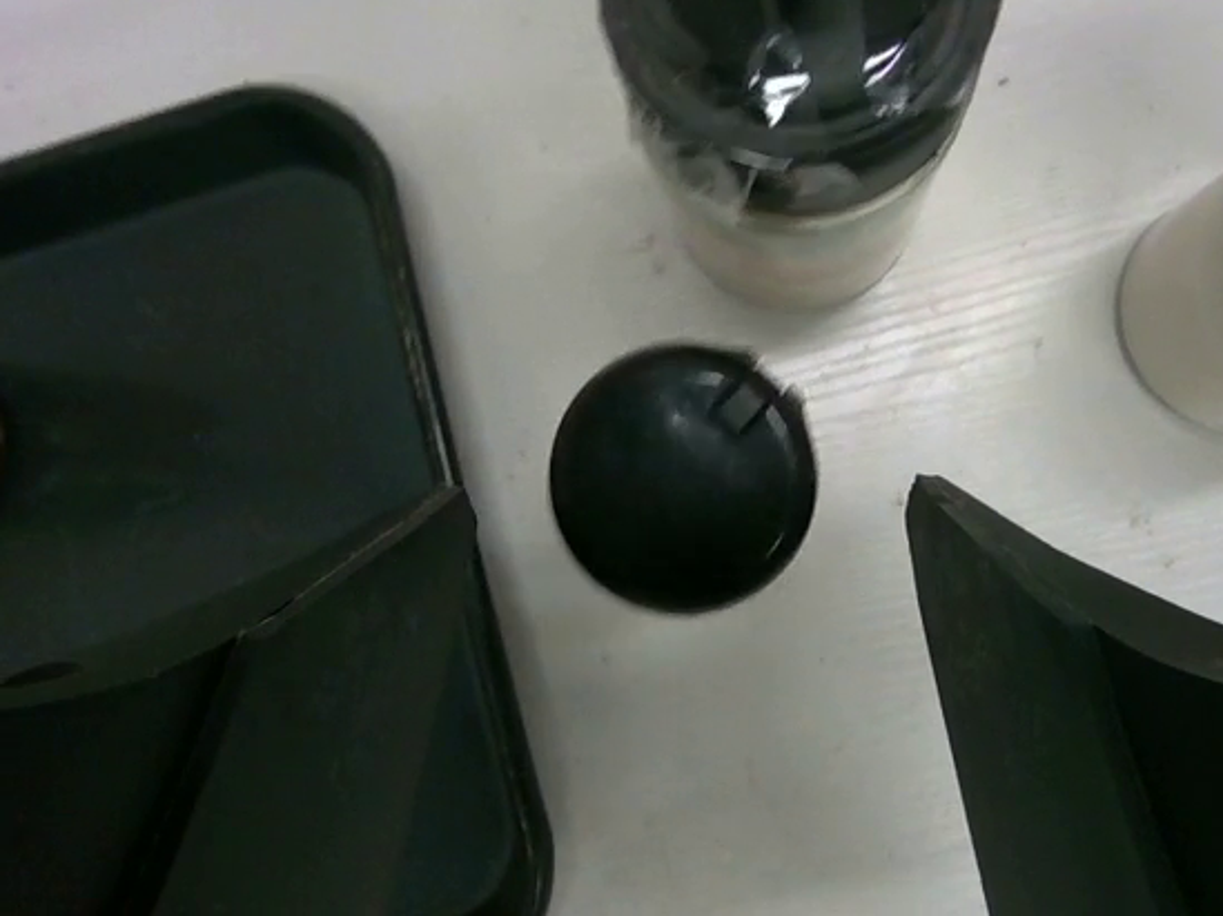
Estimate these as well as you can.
Input: Give me the width of the black cap located at (680, 464), please.
A. 4.0 cm
B. 2.4 cm
C. 6.5 cm
Output: A
Input: What's the range from the camera to the black cap located at (680, 464)?
A. 2.9 cm
B. 13.0 cm
C. 6.1 cm
Output: B
